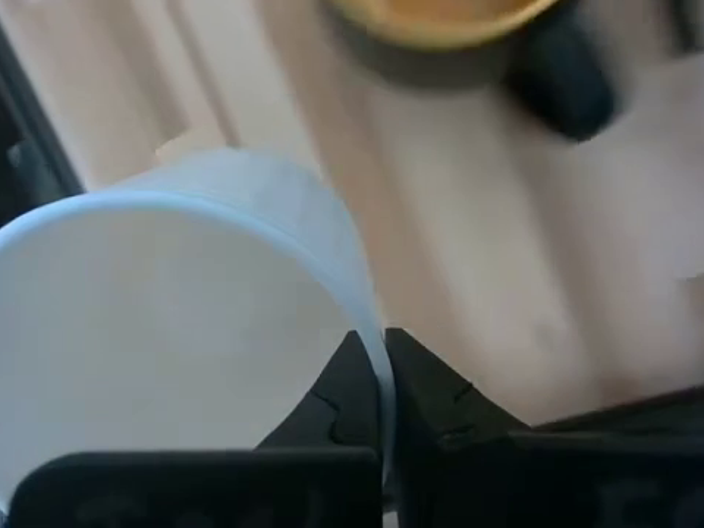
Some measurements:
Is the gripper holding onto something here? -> Yes, the rim of a pale container.
Verify: the point seen at [144, 365] has smaller depth from the camera than the surface at [500, 248]. Return a boolean. -> True
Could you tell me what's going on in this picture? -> A black gripper pinches the rim of a pale, translucent-looking cup or container above a light wood-toned surface, with a dark mug with a yellowish rim nearby.
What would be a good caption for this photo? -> A black gripper holds a pale container by its rim over a light wooden surface.
Is the separation between the surface at [436, 327] and the camera under 20 centimeters? Return a boolean. -> False
